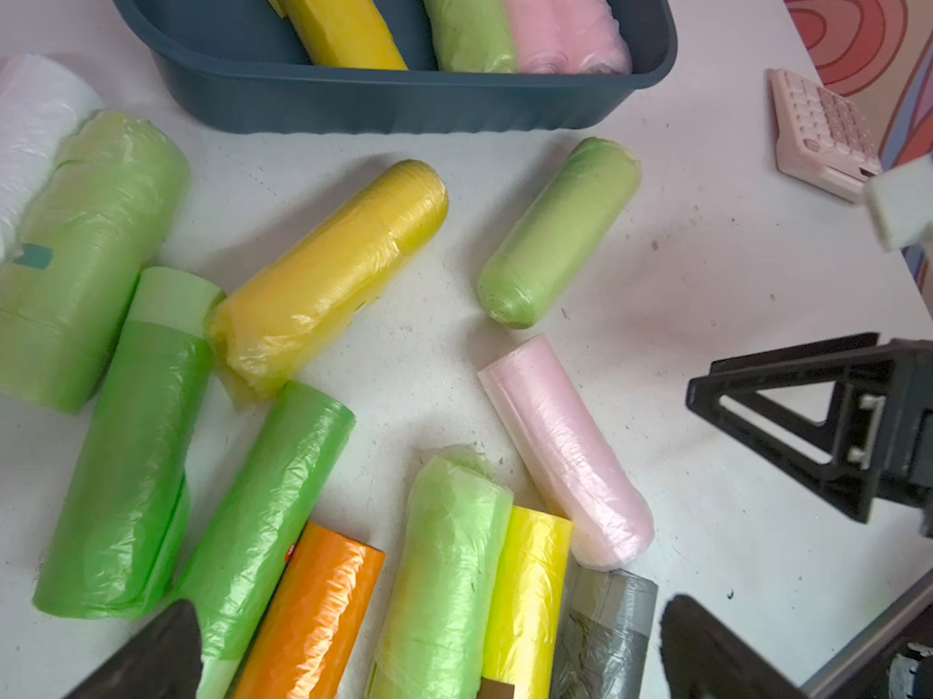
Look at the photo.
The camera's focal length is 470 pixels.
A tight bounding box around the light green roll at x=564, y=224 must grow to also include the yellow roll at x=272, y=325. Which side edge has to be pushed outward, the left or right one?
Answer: left
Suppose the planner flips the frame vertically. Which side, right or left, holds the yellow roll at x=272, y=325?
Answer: left
